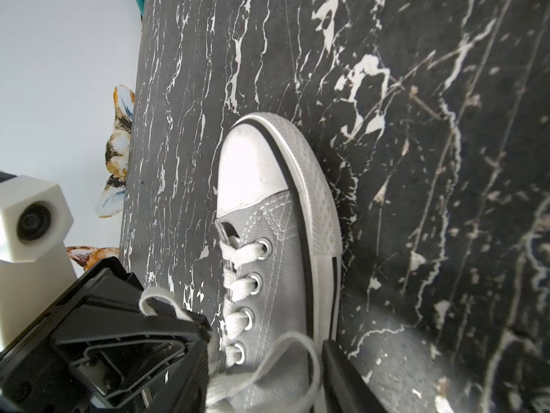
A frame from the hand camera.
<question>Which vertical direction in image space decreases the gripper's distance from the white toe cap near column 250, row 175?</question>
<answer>up</answer>
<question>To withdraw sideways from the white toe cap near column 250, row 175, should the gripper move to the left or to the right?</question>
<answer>right</answer>
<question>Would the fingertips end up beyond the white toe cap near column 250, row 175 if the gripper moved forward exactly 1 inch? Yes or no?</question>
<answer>no</answer>
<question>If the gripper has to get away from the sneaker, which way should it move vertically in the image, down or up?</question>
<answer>down</answer>
